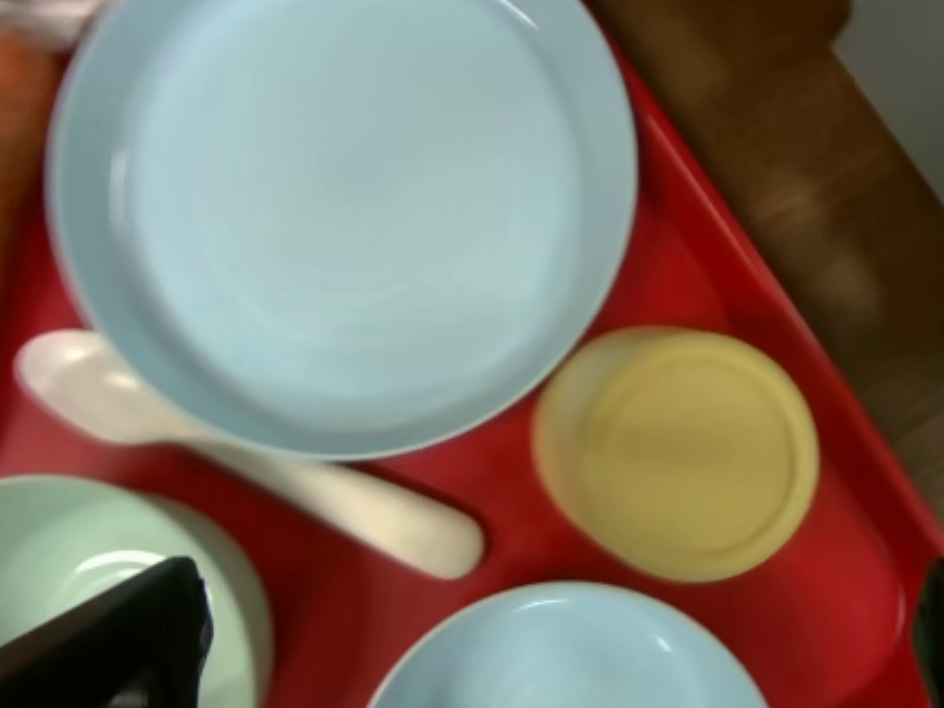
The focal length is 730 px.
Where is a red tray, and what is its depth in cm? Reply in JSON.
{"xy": [808, 616], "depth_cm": 24.5}
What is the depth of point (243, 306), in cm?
24.5
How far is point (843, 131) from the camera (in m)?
0.26
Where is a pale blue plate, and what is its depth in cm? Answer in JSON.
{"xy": [569, 661], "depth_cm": 24.0}
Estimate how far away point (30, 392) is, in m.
0.23
